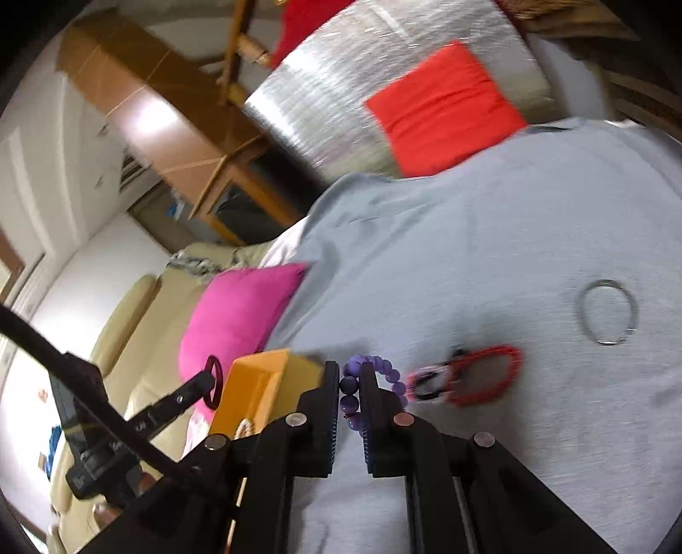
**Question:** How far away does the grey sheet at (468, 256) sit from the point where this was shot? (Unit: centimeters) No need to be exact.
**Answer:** 31 cm.

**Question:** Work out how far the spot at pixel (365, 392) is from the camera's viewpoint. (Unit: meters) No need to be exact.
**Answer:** 0.10 m.

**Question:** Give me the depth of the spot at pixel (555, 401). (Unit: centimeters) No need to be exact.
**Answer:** 14 cm.

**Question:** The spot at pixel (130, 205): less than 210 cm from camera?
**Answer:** No.

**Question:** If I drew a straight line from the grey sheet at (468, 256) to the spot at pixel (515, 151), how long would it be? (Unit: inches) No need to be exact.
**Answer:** 12 in.

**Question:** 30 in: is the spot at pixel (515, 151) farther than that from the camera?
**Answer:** No.

